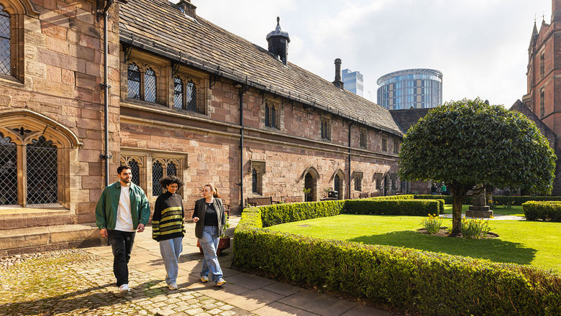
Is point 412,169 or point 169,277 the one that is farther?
point 412,169

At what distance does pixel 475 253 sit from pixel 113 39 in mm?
10946

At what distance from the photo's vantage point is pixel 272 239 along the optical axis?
5.86 m

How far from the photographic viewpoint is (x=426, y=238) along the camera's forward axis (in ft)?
32.5

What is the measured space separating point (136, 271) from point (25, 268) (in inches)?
79.1

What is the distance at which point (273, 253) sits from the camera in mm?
5785

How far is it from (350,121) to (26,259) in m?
21.4

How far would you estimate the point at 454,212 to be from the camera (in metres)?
10.5

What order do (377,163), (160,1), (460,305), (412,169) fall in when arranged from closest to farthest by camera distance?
(460,305)
(412,169)
(160,1)
(377,163)

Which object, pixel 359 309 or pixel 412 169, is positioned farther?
pixel 412 169

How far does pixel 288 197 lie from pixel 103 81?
12155mm

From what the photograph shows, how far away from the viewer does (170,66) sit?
12156mm

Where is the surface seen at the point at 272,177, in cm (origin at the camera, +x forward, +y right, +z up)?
(1719, -41, -104)

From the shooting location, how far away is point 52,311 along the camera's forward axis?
409cm

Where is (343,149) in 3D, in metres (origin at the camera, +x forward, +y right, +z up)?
(23.75, 4.73, 0.62)

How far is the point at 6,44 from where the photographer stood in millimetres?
7117

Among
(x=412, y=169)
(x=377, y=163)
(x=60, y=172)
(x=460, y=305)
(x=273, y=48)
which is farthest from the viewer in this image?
(x=377, y=163)

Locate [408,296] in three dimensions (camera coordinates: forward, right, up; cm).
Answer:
(424, 172, -186)

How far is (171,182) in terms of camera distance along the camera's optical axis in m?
5.18

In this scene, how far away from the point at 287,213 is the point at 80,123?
8.81 meters

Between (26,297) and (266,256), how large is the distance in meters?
3.63

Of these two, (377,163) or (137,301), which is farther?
(377,163)

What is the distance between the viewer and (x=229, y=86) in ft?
48.0
